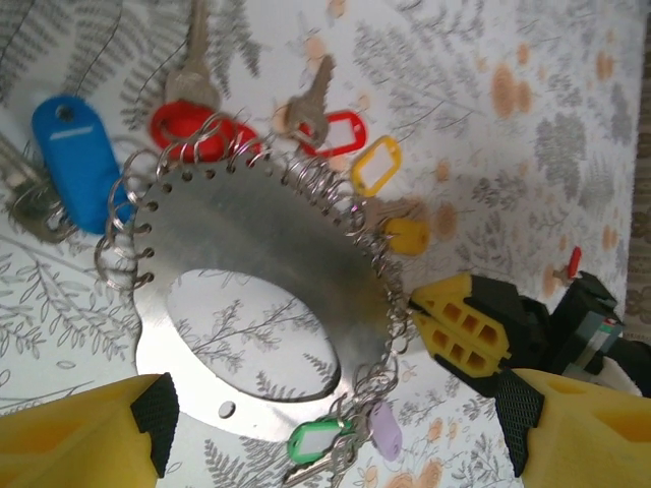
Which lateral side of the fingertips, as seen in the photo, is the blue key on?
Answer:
left
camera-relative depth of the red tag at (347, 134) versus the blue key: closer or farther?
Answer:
farther
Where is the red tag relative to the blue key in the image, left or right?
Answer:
right
